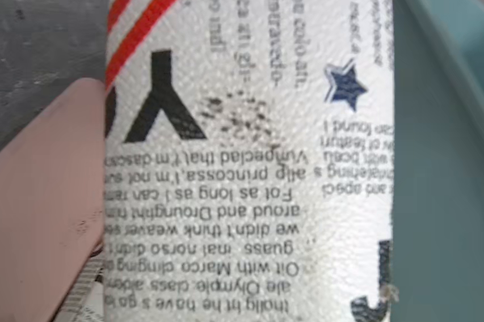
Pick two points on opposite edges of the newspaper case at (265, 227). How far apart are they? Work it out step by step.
Actual size: about 5.2 cm
Edges: (104, 227), (392, 227)
Size in the image = 392 - 104 = 288 px
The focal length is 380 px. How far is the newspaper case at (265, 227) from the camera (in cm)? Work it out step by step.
Distance = focal length * actual size / size in the image = 380 * 5.2 / 288 = 6.9 cm
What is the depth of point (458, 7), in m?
0.416
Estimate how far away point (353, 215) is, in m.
0.065
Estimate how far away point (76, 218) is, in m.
0.213
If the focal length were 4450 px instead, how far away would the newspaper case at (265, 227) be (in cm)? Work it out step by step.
Distance = focal length * actual size / size in the image = 4450 * 5.2 / 288 = 80.3 cm
